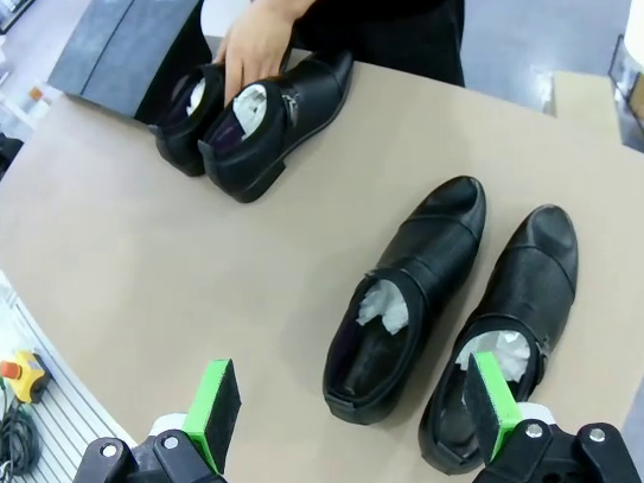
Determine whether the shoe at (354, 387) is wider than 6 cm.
yes

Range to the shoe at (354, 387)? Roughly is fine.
roughly 35 cm

